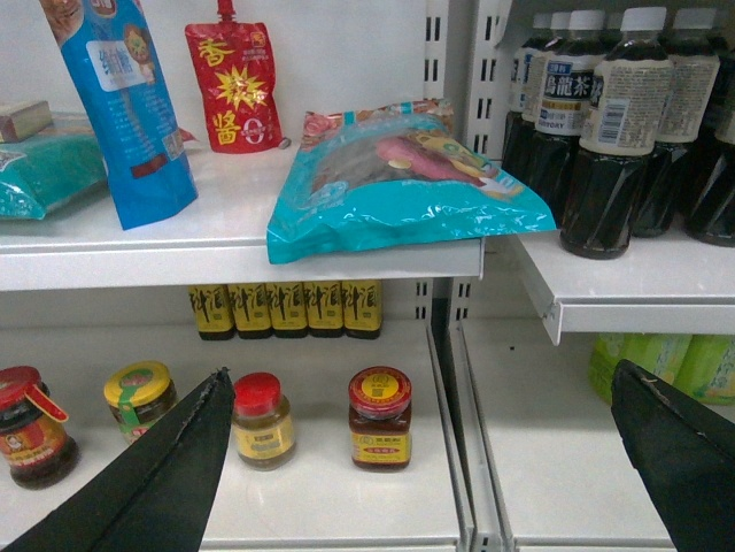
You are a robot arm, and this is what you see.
Q1. you're the gripper. is the teal snack bag at (103, 37) less than 70 centimetres from your fingertips?
A1. yes

